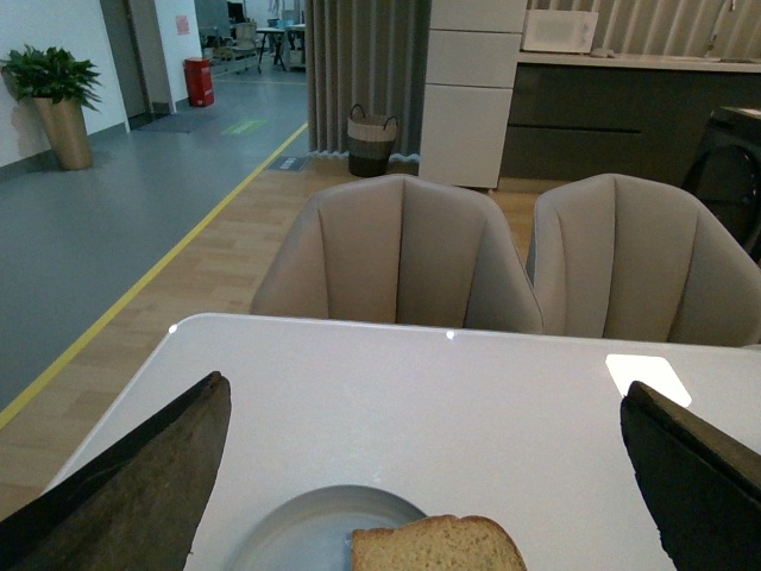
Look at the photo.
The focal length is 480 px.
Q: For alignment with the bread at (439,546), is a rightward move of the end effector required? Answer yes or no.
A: yes
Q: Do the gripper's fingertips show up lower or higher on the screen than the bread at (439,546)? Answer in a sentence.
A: In the image, the gripper's fingertips appear higher than the bread at (439,546).
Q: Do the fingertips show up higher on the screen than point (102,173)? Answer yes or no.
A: No.
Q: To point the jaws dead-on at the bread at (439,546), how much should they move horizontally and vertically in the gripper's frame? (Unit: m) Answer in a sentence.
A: The sideways and vertical offset from the gripper's axis to the bread at (439,546) is 0.040 m to the right and 0.303 m down.
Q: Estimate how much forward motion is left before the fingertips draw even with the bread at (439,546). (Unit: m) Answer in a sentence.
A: Along the tool axis, the bread at (439,546) sits beyond the tool tip by 0.153 m.
